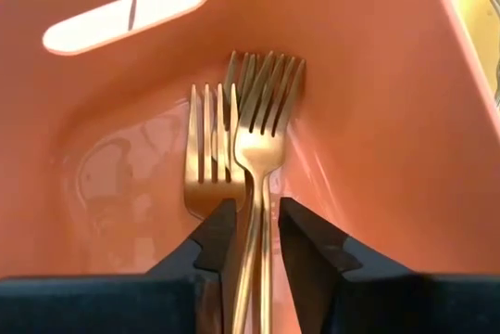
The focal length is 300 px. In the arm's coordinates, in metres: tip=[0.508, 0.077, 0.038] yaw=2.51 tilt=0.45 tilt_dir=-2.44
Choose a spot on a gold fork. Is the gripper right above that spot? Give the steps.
Gold fork: at (256, 139)
Going straight down, the gripper lands at: (243, 215)
Error right in the picture: about 0.006 m
Error up in the picture: about 0.033 m
Picture right, in the arm's axes = (cos(yaw), sin(yaw)) = (cos(2.51), sin(2.51)) = (-0.807, 0.590)
Picture up, in the arm's axes = (-sin(yaw), cos(yaw)) = (-0.590, -0.807)
Move = error right * picture right + error up * picture up = 0.006 * (-0.807, 0.590) + 0.033 * (-0.590, -0.807) = (-0.024, -0.023) m
Goal = tip + move = (0.508, 0.077) + (-0.024, -0.023) = (0.484, 0.054) m
Length of the move = sqrt((-0.024)^2 + (-0.023)^2) = 0.033 m
Lined up (within 0.02 m)? 0.033 >= 0.02, so no
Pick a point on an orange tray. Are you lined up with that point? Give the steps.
Orange tray: at (41, 167)
Going straight down, the gripper lands at: (243, 215)
Error right in the picture: about -0.081 m
Error up in the picture: about 0.019 m
Picture right, in the arm's axes = (cos(yaw), sin(yaw)) = (cos(2.51), sin(2.51)) = (-0.807, 0.590)
Picture up, in the arm's axes = (-sin(yaw), cos(yaw)) = (-0.590, -0.807)
Move = error right * picture right + error up * picture up = -0.081 * (-0.807, 0.590) + 0.019 * (-0.590, -0.807) = (0.054, -0.063) m
Goal = tip + move = (0.508, 0.077) + (0.054, -0.063) = (0.562, 0.014) m
Length of the move = sqrt(0.054^2 + (-0.063)^2) = 0.083 m
Lined up (within 0.02 m)? 0.083 >= 0.02, so no
